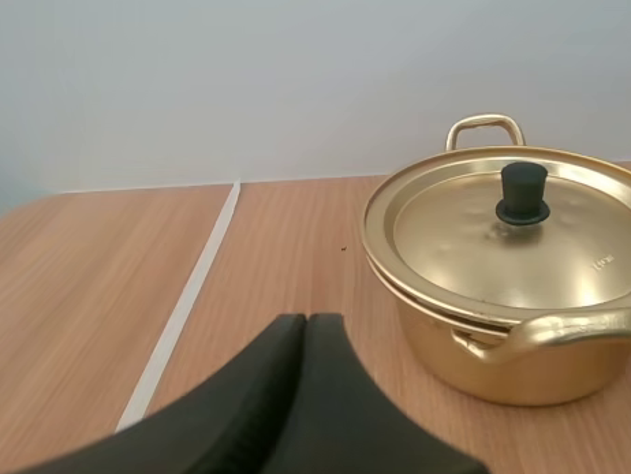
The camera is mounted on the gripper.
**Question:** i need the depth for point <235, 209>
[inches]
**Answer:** 18.6 inches

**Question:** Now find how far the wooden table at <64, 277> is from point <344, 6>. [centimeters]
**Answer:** 29.7 centimeters

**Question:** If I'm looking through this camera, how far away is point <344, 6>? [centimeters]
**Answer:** 41.2 centimeters

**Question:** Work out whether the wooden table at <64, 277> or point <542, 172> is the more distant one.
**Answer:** the wooden table at <64, 277>

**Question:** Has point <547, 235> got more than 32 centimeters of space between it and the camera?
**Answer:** no

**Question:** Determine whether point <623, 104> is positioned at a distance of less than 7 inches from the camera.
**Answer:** no

